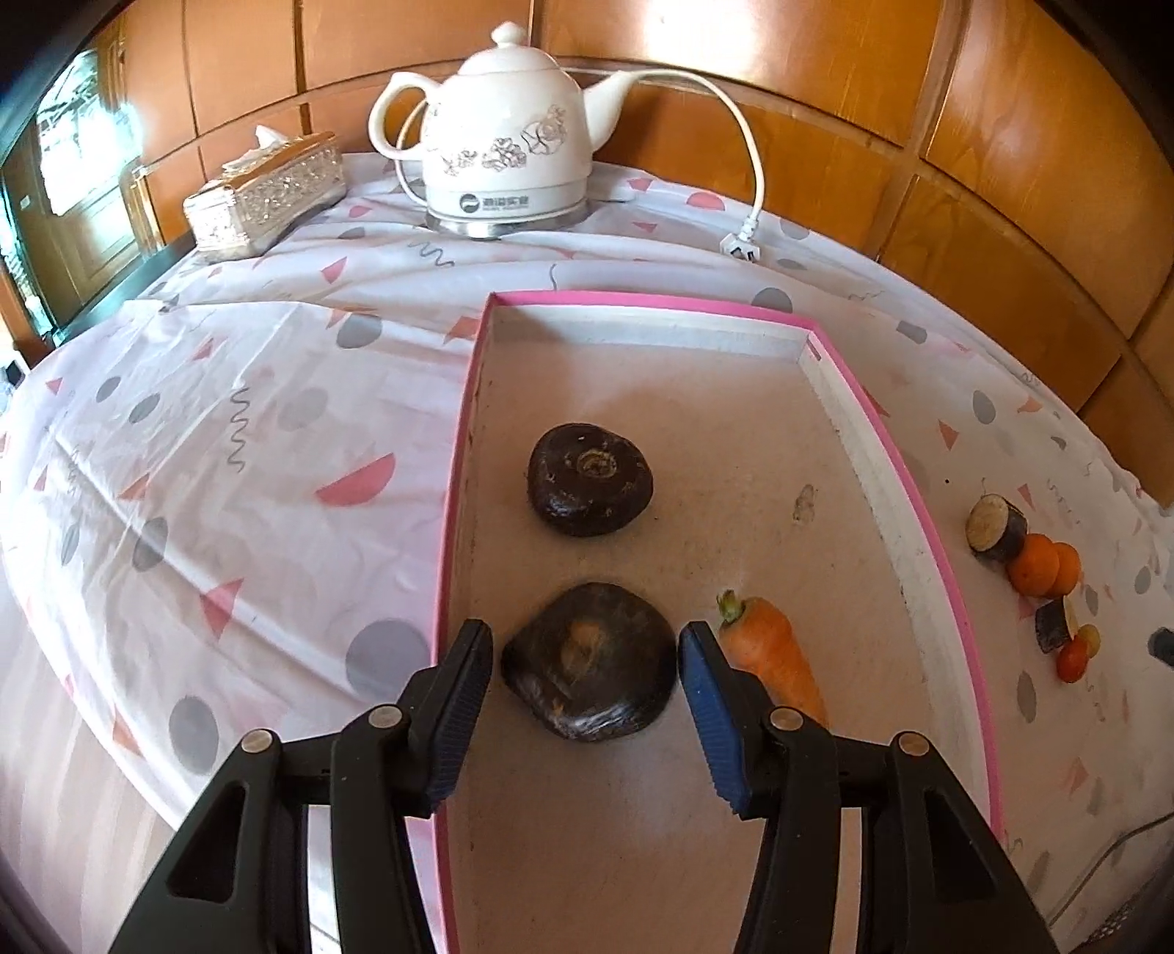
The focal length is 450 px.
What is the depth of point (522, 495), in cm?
17.5
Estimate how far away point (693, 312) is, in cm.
22.3
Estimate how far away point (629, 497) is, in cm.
15.5
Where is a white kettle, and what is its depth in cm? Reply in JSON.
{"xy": [511, 133], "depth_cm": 24.5}
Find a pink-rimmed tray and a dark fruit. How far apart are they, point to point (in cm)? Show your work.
Pink-rimmed tray: pixel (789, 498), depth ~ 18.6 cm
Dark fruit: pixel (588, 481), depth ~ 15.4 cm
Offset in the image plane ~ 9.0 cm
Depth offset = 18.6 - 15.4 = 3.2 cm
Distance = sqrt(offset in the image plane**2 + depth offset**2) = sqrt(9.0**2 + 3.2**2) = 9.6 cm
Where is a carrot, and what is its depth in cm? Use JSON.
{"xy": [756, 637], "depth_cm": 13.2}
